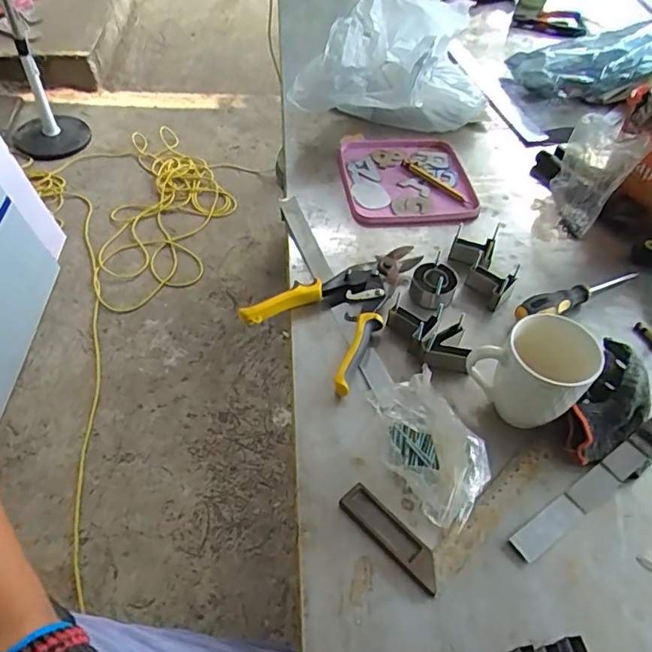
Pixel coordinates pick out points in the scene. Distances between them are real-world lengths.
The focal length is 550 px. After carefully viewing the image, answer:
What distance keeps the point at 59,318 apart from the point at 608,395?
4.848 ft

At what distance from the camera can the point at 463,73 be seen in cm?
109.7

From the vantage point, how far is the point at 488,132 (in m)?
0.950

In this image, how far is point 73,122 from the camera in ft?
6.843

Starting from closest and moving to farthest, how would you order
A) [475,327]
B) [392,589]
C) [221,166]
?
[392,589]
[475,327]
[221,166]

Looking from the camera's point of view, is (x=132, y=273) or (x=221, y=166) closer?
(x=132, y=273)

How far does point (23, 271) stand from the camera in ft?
4.920

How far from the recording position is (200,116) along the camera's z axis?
85.26 inches

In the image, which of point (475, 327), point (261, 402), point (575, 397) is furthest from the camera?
point (261, 402)

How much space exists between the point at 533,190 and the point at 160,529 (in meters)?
1.028

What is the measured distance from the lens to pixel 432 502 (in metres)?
0.468

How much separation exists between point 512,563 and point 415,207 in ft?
1.605

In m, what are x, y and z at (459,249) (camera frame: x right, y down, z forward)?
(0.174, -0.100, 0.715)

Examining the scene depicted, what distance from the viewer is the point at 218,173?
2.091 metres

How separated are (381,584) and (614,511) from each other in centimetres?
23.6

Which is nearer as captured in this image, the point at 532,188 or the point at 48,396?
the point at 532,188

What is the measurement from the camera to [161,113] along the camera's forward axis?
219.1cm

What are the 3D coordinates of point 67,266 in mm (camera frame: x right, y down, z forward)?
(-804, -186, 1701)

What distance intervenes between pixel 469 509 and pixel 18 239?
1.448 metres

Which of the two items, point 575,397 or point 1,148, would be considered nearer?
point 575,397

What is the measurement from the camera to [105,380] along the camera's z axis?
146.8 cm

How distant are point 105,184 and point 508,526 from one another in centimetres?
191.0

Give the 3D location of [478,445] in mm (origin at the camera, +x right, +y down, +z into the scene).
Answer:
(139, 109, 499)
